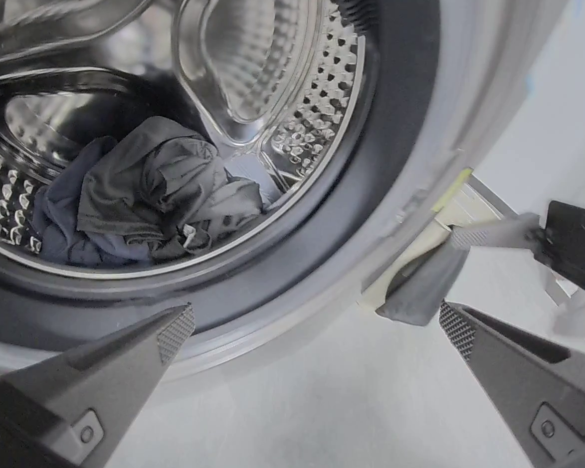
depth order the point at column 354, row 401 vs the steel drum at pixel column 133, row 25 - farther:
point at column 354, row 401
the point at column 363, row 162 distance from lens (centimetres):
18.2
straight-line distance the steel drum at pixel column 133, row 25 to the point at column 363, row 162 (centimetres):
28.6
